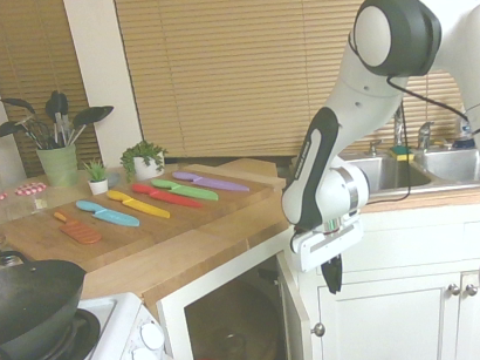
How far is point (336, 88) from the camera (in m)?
0.747
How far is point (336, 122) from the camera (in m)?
0.737
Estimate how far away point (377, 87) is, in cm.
68.9
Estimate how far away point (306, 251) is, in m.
0.992
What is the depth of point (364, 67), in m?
0.676
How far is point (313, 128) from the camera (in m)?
0.773
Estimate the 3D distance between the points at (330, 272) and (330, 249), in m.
0.060
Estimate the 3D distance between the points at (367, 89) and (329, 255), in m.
0.441
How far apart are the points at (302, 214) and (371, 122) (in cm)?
21.2
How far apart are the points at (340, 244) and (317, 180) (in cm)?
29.0
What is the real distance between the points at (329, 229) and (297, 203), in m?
0.171
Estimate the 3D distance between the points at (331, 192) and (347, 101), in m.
0.194
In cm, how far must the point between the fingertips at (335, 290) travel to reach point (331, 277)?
4.9
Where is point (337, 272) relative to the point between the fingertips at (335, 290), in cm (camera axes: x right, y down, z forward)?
0.4, -4.4, -2.3
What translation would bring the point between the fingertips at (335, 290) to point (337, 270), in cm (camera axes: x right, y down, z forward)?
0.4, -5.0, -2.4
